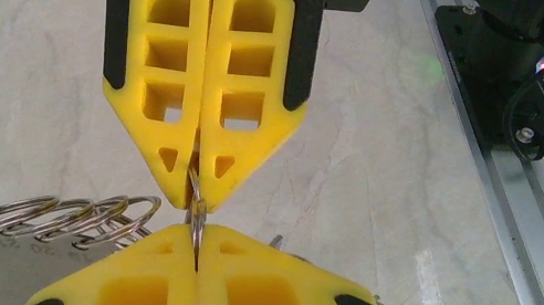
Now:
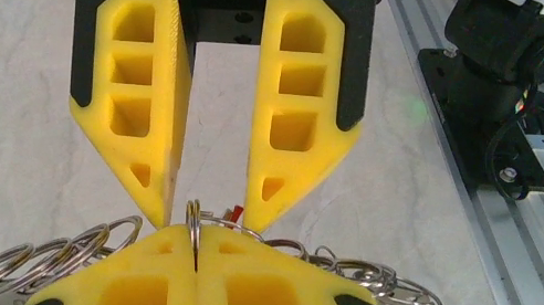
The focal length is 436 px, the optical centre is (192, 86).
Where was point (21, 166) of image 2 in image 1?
[29, 126]
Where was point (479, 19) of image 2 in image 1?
out of view
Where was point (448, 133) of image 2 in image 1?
[464, 93]
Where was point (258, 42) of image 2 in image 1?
moved
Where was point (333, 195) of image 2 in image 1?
[343, 155]
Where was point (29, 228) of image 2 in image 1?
[38, 187]
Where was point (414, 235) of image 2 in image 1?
[424, 196]
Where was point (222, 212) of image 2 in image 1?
hidden
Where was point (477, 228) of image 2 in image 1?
[489, 188]
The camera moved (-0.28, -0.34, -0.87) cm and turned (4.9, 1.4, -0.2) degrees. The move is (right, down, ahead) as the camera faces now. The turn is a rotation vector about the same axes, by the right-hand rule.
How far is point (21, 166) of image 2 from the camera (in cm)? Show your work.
In image 1: (29, 126)
Lens distortion: small
Corrected for the turn = (29, 126) rotated by (-4.9, -1.4, 0.2) degrees = (15, 164)
Parallax in x = 15 − 21 = -6 px, too small to triangulate
Depth by eye ≈ 44.4 cm
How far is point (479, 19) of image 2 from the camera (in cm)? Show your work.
In image 1: out of view, so can't triangulate
Depth by eye ≈ 37.5 cm
